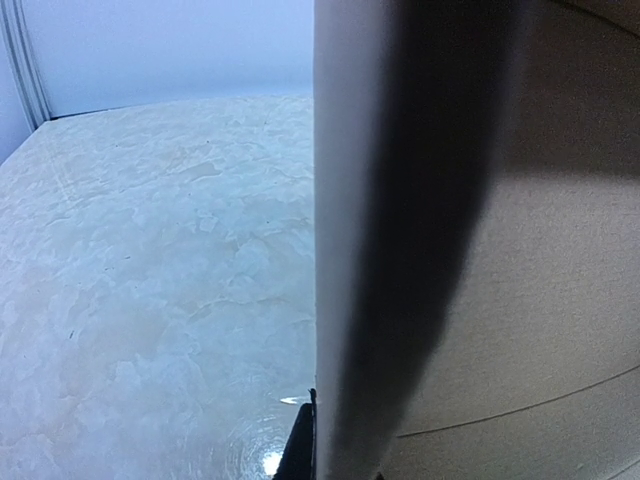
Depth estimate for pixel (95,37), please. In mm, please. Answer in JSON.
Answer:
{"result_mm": 394}
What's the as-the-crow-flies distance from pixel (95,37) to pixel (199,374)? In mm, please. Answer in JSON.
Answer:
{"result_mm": 514}
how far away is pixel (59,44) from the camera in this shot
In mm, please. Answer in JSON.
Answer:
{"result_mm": 386}
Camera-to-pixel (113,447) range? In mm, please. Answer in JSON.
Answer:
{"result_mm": 142}
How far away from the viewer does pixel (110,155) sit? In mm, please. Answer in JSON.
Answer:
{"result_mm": 343}
